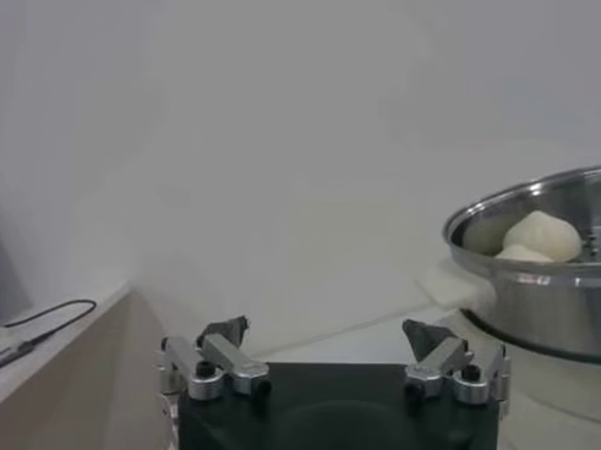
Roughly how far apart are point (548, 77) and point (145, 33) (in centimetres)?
66.0

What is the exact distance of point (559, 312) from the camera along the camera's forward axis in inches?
10.86

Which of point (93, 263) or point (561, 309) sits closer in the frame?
point (561, 309)

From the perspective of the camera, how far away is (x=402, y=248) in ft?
2.303

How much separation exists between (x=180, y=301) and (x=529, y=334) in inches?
22.93

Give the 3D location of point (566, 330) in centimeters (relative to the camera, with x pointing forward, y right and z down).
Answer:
(27.7, 18.8, 7.5)

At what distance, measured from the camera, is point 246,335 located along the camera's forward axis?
73.6 cm

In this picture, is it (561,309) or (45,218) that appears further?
(45,218)

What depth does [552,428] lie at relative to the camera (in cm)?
32.7

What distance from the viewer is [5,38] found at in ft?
2.188

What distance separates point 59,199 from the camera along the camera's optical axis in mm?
706

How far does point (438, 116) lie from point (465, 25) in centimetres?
14.7

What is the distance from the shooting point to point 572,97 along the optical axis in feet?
2.089

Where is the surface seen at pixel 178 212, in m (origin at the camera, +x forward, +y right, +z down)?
(0.704, -0.212, -0.022)

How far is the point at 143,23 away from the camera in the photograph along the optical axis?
0.656 m

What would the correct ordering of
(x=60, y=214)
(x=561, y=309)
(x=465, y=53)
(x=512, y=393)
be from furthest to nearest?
(x=60, y=214), (x=465, y=53), (x=512, y=393), (x=561, y=309)

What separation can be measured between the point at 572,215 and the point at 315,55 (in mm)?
442

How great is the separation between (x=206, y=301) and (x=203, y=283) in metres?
0.034

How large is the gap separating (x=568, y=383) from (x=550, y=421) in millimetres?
55

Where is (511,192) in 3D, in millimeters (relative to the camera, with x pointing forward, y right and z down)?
(488, 260, -40)

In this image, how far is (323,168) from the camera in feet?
2.246

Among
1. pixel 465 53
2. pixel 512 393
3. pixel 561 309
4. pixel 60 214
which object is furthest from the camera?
pixel 60 214

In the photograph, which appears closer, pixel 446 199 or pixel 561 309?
pixel 561 309
